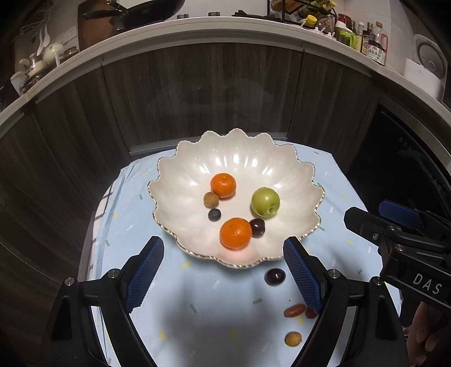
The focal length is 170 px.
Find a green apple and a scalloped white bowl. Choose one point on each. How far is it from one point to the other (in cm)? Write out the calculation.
Green apple: at (265, 203), depth ≈ 26.4 cm
Scalloped white bowl: at (257, 163), depth ≈ 35.8 cm
Gap in the image plane ≈ 7.7 cm
Depth gap = 35.8 - 26.4 = 9.4 cm
Distance = √(gap in the image plane² + depth gap²) = √(7.7² + 9.4²) = 12.2 cm
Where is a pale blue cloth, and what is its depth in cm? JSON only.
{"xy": [204, 312], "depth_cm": 19.3}
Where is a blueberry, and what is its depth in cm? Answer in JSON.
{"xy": [215, 213], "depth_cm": 28.3}
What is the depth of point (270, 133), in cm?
58.0
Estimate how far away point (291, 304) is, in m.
0.197
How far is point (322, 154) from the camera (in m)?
0.401
